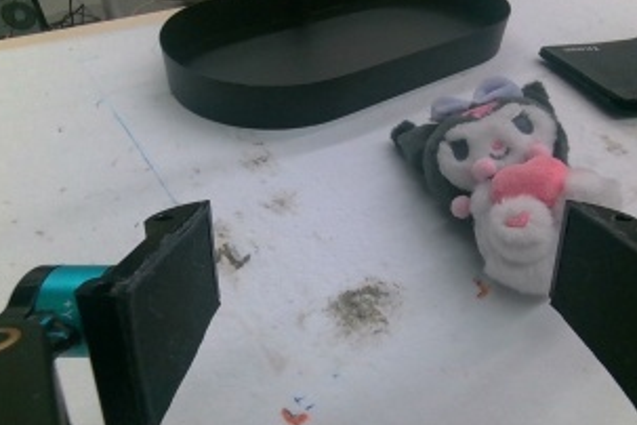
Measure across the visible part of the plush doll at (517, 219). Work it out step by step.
True size: about 4.8 cm
Edge pixels: (484, 260), (563, 164)
Size in pixels = sqrt((563 - 484)^2 + (260 - 164)^2) = 124 px
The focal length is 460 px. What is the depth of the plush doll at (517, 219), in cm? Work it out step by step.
Distance from the camera = focal length * true size / size in pixels = 460 * 4.8 / 124 = 17.8 cm
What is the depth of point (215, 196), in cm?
23.8
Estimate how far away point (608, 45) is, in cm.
37.9
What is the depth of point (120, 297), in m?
0.07
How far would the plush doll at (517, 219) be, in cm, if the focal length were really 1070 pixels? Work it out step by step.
Distance from the camera = focal length * true size / size in pixels = 1070 * 4.8 / 124 = 41.4 cm
